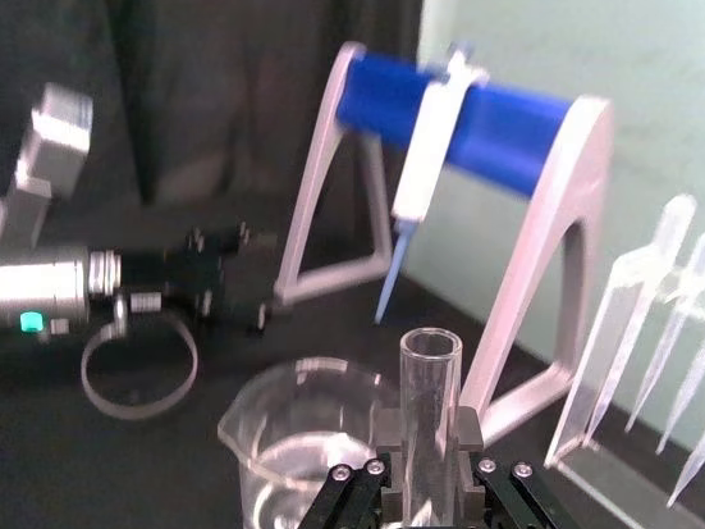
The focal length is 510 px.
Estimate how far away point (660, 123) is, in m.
0.661
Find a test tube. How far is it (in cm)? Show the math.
Position in the image: (435, 483)
Edges: (401, 427), (456, 427)
Apparent size = 456 - 401 = 55 px
True size ≈ 1.6 cm
Distance from the camera = focal length · true size / apparent size = 510 · 1.6 / 55 = 14.8 cm
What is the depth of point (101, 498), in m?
0.350
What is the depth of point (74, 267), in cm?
36.0
